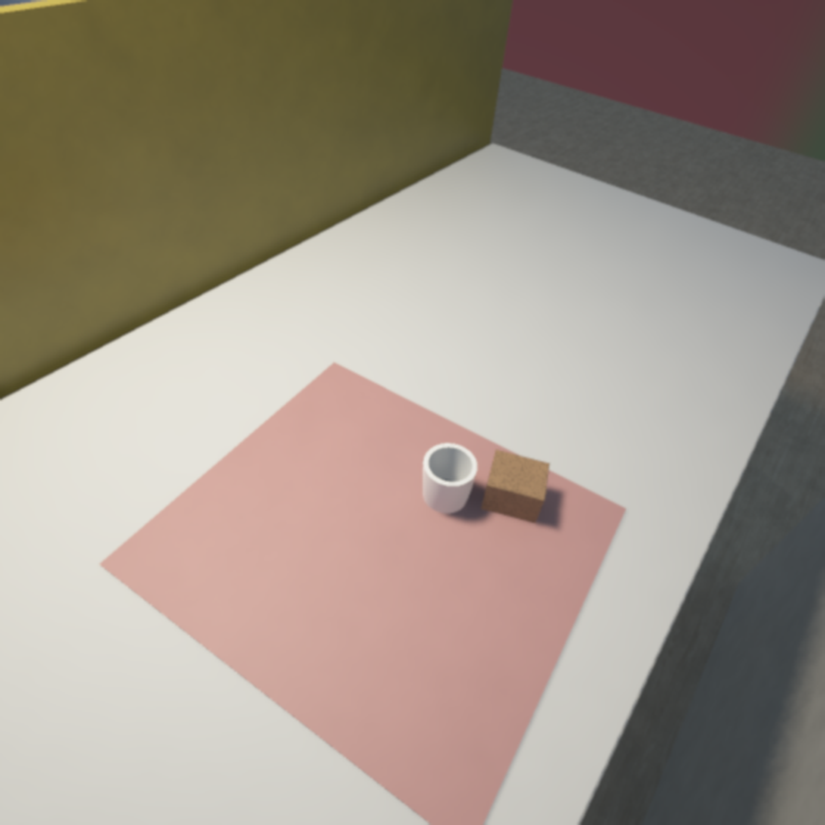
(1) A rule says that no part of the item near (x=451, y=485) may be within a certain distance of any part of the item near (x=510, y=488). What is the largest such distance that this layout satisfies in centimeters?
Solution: 1.4
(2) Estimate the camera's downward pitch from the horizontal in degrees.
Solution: 46
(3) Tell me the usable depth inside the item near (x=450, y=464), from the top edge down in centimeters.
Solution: 5.3
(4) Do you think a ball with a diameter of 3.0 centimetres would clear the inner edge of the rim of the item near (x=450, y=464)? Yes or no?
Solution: yes
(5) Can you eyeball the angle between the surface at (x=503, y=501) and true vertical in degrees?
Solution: 0
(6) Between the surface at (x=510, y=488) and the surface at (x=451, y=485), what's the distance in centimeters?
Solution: 6.4
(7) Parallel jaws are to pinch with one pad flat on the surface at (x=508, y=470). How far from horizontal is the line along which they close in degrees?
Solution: 90
